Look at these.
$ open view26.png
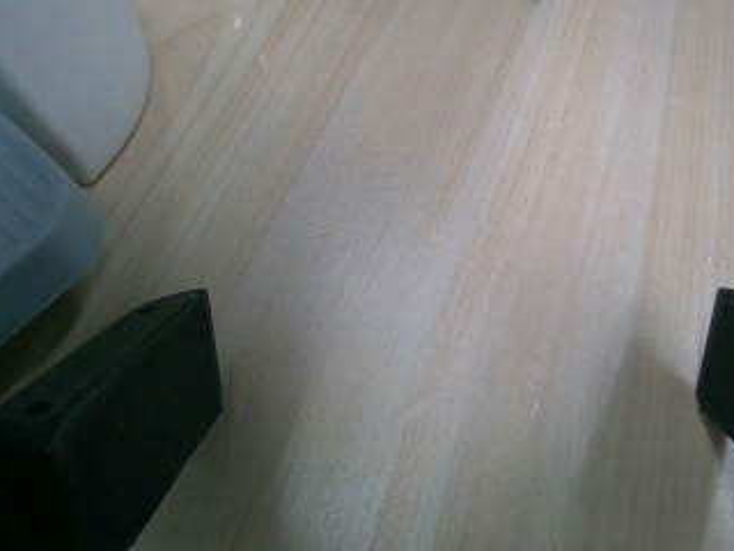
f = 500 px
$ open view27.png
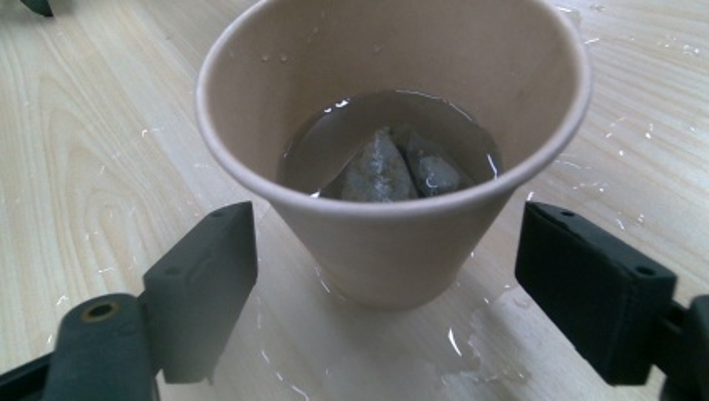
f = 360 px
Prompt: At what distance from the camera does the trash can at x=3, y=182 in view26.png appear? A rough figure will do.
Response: Roughly 84 millimeters from the viewpoint.

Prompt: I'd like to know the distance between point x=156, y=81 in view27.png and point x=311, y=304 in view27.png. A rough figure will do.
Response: That's roughly 171 millimeters.

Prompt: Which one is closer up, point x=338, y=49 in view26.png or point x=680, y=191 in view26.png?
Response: Point x=680, y=191 in view26.png, by the look of it.

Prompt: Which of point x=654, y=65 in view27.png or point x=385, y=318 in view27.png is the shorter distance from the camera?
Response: That's point x=385, y=318 in view27.png.

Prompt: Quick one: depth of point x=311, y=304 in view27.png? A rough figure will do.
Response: Close to 131 millimeters.

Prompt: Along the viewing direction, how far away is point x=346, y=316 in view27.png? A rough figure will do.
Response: 127 millimeters or so.

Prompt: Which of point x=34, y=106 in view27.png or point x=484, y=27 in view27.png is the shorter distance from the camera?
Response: Point x=484, y=27 in view27.png.

